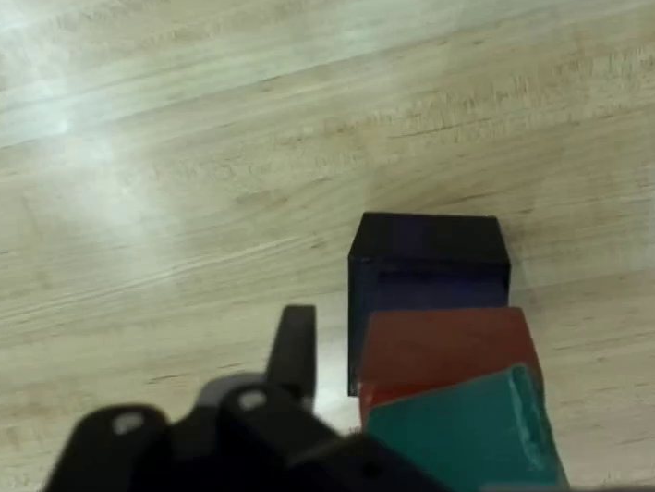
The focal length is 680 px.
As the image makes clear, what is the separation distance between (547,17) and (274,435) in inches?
10.21

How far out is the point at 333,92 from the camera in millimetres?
328

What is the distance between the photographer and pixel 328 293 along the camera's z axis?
1.188 feet

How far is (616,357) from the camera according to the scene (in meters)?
0.344

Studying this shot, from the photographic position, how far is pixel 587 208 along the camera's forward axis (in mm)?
323

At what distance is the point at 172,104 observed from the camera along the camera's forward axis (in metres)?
0.344

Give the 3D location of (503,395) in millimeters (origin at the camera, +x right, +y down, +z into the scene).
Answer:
(42, 35, 158)

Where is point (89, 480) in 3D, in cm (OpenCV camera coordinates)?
(-3.2, 3.2, 9.5)

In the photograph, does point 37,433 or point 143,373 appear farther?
point 37,433

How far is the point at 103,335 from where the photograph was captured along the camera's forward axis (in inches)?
15.55

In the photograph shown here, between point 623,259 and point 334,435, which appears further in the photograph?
point 623,259

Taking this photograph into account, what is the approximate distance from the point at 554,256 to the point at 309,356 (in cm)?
23.1

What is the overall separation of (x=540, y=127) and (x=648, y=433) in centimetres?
17.8

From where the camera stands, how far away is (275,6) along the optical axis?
1.051 ft

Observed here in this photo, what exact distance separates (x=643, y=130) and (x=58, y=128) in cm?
28.9

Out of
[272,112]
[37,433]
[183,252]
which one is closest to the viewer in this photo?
[272,112]

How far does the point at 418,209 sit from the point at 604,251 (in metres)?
0.095

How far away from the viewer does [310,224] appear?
1.153ft

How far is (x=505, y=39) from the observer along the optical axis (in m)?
0.306

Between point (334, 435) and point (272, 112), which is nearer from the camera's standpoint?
point (334, 435)

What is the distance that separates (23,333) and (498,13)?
1.024 ft

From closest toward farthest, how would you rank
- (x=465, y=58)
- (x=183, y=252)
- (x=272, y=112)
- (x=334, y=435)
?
(x=334, y=435), (x=465, y=58), (x=272, y=112), (x=183, y=252)

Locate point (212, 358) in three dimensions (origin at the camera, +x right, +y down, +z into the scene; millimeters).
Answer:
(-64, 63, 387)
